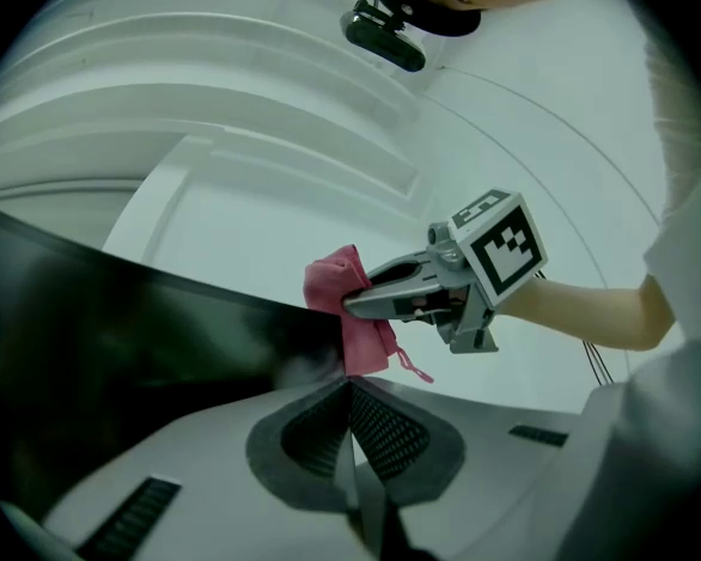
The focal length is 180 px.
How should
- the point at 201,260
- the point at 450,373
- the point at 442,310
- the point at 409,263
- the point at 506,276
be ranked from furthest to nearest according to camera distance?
the point at 450,373, the point at 201,260, the point at 409,263, the point at 442,310, the point at 506,276

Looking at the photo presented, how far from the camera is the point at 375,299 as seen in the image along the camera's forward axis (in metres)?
0.17

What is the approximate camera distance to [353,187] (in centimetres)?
66.8

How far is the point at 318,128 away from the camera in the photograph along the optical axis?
572mm

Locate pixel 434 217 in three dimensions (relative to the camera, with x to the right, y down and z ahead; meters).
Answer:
(0.392, -0.296, 0.780)

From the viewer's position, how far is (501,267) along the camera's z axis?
0.12 m

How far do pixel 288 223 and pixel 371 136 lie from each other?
630 millimetres

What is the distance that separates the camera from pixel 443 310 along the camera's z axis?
161 mm

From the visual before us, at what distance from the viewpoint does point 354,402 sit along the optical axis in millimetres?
94

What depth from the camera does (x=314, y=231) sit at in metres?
0.46

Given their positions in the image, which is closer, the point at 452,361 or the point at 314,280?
the point at 314,280

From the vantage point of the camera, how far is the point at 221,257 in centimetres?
29.6

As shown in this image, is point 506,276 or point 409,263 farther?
point 409,263

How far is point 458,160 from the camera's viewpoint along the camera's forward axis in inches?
27.07

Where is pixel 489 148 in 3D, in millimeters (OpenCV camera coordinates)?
(599, -567, 570)

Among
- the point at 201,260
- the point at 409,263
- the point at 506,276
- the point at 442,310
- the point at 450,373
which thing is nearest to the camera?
the point at 506,276

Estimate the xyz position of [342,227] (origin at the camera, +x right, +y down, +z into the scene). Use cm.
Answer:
(-2.3, -15.6, 52.4)

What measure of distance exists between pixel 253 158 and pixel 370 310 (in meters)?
0.58

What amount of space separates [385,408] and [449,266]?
0.13m

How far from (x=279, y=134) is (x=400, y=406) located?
2.681 ft

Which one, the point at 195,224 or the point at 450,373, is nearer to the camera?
the point at 195,224

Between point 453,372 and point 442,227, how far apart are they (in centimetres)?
50.7

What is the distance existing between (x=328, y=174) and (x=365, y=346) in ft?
2.07
